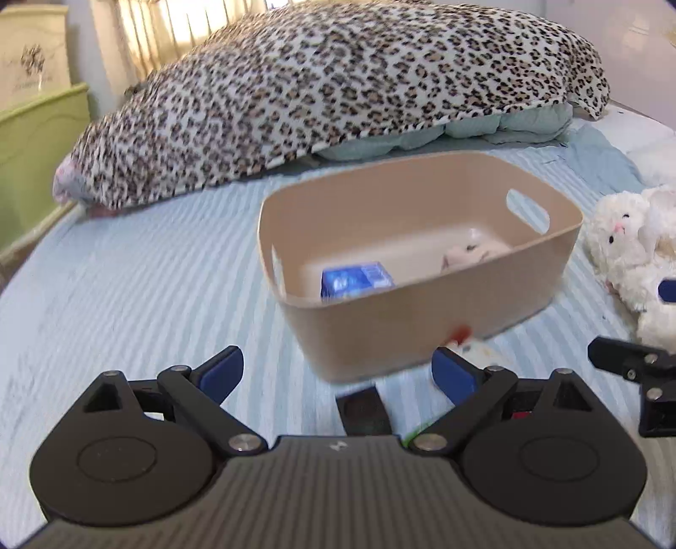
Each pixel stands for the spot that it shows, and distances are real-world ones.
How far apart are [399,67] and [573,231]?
1.561 ft

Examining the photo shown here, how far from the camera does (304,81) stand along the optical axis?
20.64 inches

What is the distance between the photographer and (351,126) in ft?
1.92

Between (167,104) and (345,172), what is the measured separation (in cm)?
54.2

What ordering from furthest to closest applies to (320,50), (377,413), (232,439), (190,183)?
1. (190,183)
2. (320,50)
3. (377,413)
4. (232,439)

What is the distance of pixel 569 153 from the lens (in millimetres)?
561

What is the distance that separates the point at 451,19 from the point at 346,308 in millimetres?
682

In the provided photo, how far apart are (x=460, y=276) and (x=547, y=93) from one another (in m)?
0.64

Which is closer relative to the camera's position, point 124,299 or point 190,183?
point 124,299

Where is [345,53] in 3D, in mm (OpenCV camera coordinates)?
(13, -428, 502)

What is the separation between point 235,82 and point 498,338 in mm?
649

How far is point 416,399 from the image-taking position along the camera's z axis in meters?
0.24

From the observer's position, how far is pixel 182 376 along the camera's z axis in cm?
8.6

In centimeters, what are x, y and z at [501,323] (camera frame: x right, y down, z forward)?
(15.1, 4.5, 26.3)

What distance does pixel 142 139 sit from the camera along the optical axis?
58.2cm

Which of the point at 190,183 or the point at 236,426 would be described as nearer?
the point at 236,426

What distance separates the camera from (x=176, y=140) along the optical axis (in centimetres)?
58.7

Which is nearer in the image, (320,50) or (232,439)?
(232,439)

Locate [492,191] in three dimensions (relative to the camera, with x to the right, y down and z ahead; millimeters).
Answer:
(198, -107, 363)

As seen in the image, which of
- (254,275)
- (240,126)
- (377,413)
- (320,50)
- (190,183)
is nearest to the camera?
(377,413)

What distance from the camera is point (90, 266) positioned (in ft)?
1.62

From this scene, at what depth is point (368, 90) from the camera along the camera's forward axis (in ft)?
1.75

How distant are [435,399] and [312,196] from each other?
0.814ft
